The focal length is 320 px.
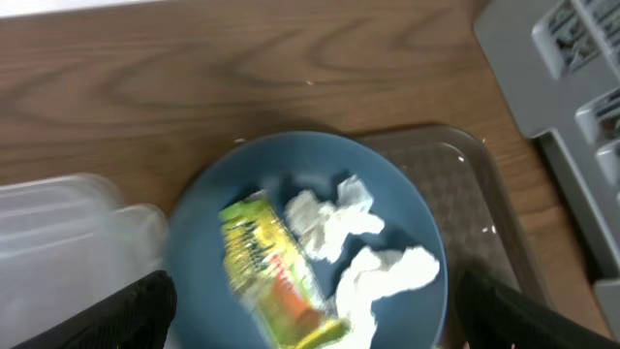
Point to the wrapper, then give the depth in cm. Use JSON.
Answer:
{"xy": [276, 271], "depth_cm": 24.3}

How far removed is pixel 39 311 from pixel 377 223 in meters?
0.259

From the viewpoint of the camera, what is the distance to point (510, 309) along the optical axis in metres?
0.071

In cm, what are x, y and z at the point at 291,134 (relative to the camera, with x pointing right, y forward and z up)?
(-1.7, 24.6, 3.2)

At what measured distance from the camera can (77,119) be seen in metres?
0.277

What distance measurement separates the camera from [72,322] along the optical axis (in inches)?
2.39

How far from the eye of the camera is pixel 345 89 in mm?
328

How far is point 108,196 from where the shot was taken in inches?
10.20

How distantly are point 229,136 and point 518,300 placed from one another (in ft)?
0.860

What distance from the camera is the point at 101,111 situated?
283mm

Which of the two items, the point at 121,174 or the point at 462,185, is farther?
the point at 462,185

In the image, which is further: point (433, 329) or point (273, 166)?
point (273, 166)

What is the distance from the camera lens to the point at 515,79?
0.337 metres

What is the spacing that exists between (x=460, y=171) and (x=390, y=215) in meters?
0.105

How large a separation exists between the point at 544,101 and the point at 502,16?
109mm

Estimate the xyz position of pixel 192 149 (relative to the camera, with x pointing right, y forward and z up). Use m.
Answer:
(-0.109, 0.284, 0.023)

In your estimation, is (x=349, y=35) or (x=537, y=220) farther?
(x=349, y=35)

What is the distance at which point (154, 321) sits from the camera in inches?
3.32
